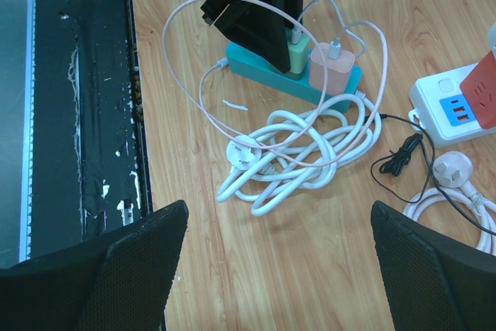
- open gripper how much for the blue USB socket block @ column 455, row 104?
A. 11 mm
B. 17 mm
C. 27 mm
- C
